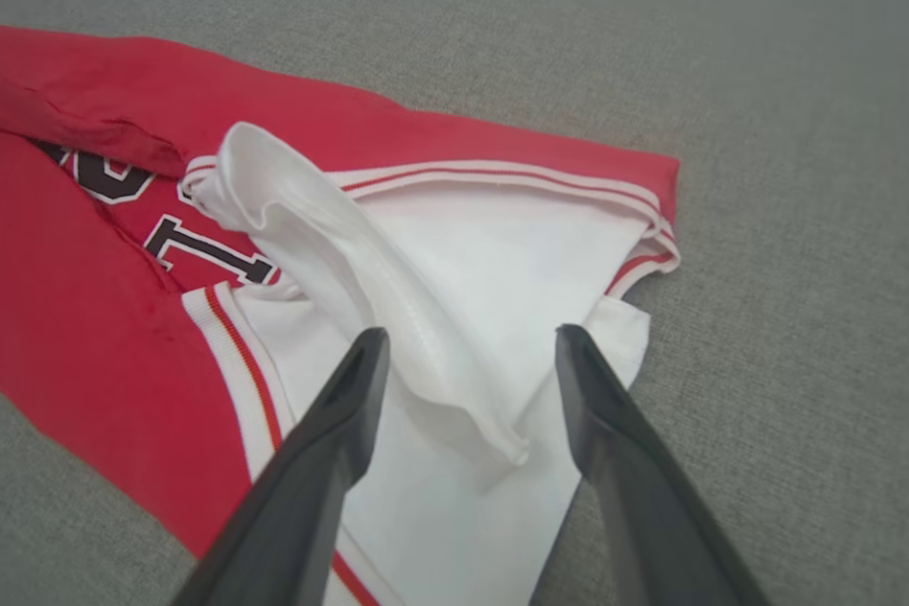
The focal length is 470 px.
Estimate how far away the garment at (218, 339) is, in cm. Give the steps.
Physical span ≈ 17.3 cm
Edge pixels: (174, 532), (280, 74)
Apparent span = √((280 − 174)² + (532 − 74)²) = 470 px
Distance = focal length × physical span / apparent span = 470 × 17.3 / 470 = 17.3 cm
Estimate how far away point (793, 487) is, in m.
0.14
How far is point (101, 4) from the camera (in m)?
0.26
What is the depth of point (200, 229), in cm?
18.1
